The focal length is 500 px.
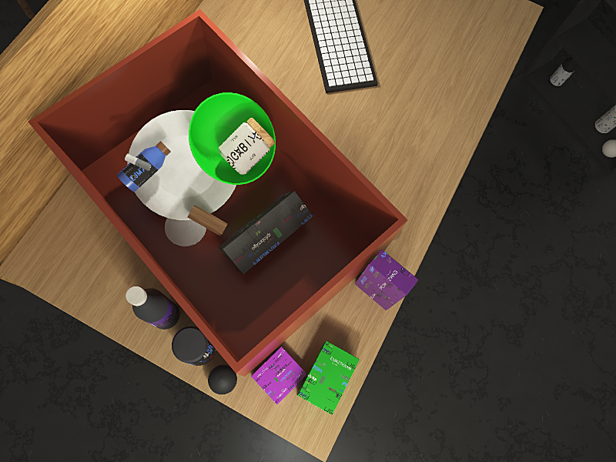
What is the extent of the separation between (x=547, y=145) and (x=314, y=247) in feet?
4.607

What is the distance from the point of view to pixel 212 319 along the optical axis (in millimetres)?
1051

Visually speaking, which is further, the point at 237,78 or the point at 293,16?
the point at 293,16

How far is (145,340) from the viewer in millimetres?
1034

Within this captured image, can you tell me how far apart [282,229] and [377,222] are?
0.196m

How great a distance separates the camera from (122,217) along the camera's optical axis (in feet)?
3.631

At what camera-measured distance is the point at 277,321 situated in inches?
41.61

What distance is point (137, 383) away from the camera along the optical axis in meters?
1.695

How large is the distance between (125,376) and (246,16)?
1210 millimetres

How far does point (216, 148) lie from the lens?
1.036m

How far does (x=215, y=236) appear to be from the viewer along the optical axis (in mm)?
1105

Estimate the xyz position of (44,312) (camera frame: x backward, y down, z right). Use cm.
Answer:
(-174.9, 28.3, -91.7)

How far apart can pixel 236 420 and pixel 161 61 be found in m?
1.172

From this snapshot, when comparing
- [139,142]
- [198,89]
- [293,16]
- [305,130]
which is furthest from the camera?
[293,16]

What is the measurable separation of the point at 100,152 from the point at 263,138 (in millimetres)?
408

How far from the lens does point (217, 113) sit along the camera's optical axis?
3.370 ft

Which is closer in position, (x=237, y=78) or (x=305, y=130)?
(x=305, y=130)

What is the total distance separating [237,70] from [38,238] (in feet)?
1.840

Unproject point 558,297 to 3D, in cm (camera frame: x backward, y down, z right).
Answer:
(-186.4, 24.7, 92.9)

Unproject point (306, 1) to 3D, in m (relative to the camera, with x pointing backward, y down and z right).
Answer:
(-1.295, -0.590, -0.005)

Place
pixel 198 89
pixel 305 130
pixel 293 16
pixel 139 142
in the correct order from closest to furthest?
pixel 305 130 < pixel 139 142 < pixel 198 89 < pixel 293 16

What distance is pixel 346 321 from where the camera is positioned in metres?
1.068
